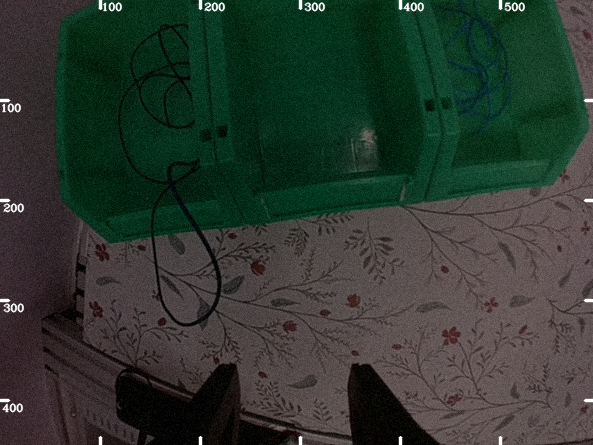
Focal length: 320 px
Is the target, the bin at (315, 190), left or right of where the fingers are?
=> I'd say right.
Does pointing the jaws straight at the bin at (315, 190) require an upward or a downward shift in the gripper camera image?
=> Move the hand up.
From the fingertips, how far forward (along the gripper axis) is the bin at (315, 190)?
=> 12.1 cm in the pointing direction.
